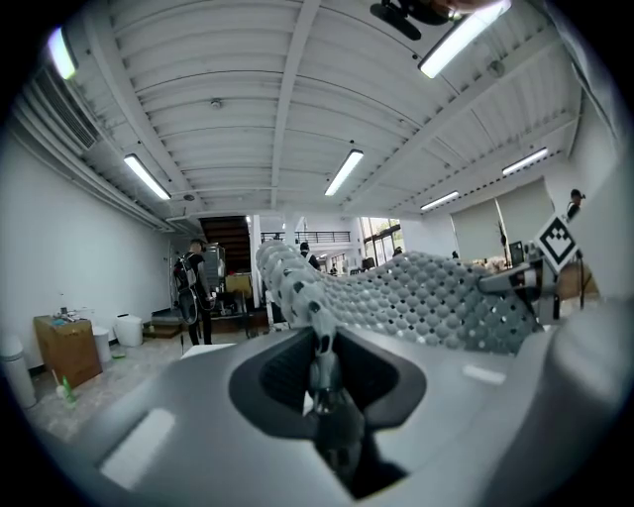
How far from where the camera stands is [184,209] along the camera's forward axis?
2.606m

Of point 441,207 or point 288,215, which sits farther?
point 441,207

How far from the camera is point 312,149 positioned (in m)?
1.948

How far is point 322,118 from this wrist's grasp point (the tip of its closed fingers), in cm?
214.0

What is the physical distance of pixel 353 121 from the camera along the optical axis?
4.944ft

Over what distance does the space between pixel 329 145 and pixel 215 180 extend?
6.742 feet

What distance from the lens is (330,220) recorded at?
531.8 centimetres

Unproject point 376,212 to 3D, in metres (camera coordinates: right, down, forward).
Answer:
(1.646, -1.187, 4.223)

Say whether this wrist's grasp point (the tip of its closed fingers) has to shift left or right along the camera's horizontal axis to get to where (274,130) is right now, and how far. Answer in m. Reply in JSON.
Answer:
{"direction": "left", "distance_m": 0.598}

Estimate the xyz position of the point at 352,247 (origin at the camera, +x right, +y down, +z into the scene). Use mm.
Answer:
(1074, -180, 5179)

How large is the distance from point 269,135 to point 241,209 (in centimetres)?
191.7

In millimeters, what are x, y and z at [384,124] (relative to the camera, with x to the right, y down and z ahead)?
(837, -1700, 1533)

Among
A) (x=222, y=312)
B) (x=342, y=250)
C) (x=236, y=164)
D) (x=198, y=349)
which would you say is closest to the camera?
(x=198, y=349)

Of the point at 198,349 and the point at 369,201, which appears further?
the point at 369,201

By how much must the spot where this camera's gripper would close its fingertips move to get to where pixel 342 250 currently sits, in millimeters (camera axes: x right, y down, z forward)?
(735, -130, 5214)

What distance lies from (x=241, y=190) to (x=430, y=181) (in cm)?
423.2

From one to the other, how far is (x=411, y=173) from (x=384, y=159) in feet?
2.765

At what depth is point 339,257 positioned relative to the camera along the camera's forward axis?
17.886ft

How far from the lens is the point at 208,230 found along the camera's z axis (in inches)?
133.51

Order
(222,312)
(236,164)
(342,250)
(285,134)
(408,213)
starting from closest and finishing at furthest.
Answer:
1. (285,134)
2. (236,164)
3. (222,312)
4. (408,213)
5. (342,250)

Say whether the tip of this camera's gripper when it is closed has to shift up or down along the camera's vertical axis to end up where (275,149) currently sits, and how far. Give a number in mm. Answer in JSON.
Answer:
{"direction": "up", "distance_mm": 1418}

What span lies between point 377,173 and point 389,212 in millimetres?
2116

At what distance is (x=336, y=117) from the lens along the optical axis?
1442 millimetres

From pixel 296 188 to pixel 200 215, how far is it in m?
2.269

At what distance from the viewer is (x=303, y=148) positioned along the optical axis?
191.5 centimetres

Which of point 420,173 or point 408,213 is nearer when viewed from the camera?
point 420,173

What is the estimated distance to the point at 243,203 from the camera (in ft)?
10.041
